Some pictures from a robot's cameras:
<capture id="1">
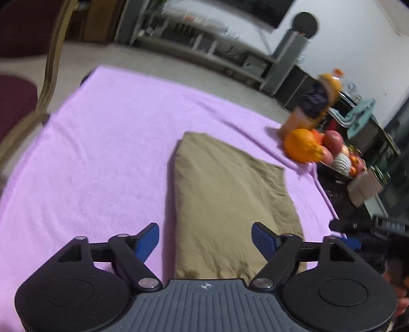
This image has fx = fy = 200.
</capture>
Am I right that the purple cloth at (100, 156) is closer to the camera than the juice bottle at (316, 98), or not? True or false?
True
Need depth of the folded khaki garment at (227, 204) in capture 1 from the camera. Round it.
26 centimeters
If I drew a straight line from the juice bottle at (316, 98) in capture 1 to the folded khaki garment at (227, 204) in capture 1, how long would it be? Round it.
43 centimeters
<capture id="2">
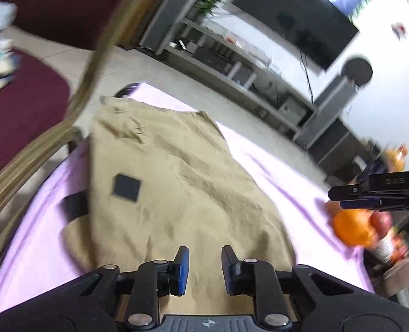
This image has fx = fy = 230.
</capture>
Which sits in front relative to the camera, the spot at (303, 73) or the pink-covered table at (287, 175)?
The pink-covered table at (287, 175)
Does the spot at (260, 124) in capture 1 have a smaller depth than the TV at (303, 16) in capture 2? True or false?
True
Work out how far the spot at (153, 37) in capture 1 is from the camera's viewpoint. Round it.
176 centimeters
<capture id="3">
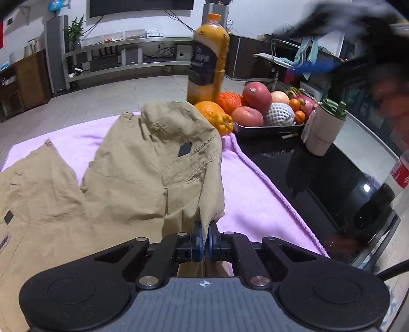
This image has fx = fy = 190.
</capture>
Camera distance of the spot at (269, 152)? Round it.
40 centimeters
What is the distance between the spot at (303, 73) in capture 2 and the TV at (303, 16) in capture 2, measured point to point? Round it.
65 centimeters
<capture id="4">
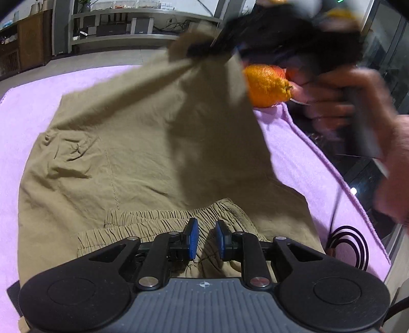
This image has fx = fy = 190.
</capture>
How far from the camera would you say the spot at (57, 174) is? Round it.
14 centimeters
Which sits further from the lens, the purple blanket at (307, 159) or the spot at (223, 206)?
The purple blanket at (307, 159)
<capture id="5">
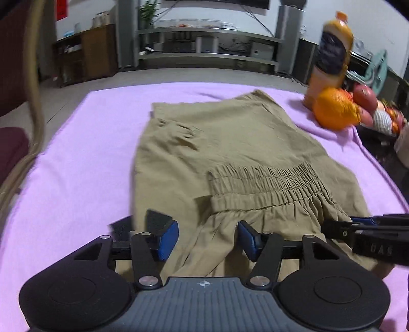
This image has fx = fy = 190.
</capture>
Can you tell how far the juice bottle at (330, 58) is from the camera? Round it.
30 centimeters
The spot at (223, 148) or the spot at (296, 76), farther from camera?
The spot at (296, 76)
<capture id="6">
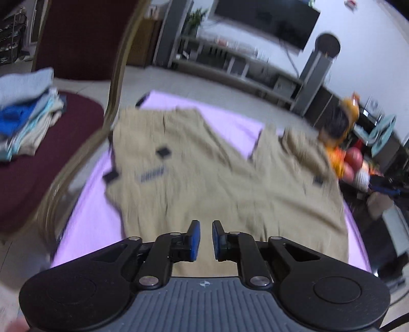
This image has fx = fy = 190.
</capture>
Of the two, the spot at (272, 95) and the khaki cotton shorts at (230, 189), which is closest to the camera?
The khaki cotton shorts at (230, 189)
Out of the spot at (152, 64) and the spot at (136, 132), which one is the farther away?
The spot at (152, 64)
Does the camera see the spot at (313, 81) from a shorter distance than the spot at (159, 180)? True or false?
False
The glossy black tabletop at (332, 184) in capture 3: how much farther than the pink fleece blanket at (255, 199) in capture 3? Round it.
5 centimeters
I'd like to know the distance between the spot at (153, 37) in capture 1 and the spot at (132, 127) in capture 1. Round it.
203 centimeters
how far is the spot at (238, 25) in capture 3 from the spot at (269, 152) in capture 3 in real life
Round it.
246 centimeters
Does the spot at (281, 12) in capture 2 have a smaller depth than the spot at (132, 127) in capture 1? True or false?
False
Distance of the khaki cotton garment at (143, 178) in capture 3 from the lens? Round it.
29 centimeters
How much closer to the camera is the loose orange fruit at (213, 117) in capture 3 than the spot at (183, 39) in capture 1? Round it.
149 centimeters
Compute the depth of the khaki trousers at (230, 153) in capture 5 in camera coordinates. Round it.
24 centimeters
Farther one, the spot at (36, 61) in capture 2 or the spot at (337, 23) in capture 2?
The spot at (337, 23) in capture 2
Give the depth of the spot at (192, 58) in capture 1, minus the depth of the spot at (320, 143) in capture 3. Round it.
164 centimeters
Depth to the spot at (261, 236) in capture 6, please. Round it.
30 centimeters
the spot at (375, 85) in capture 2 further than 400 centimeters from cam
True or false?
False
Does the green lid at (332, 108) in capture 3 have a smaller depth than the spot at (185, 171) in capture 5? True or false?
False
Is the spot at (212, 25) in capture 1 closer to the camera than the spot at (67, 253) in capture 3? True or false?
False
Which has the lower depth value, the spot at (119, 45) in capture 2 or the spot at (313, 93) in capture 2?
The spot at (119, 45) in capture 2
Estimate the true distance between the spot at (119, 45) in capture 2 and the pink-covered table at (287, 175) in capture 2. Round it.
205 centimeters
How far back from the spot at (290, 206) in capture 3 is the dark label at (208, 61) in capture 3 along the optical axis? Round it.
8 centimeters
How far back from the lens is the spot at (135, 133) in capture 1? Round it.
32 centimeters
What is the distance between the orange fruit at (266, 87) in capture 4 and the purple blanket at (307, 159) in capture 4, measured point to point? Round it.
15 centimeters
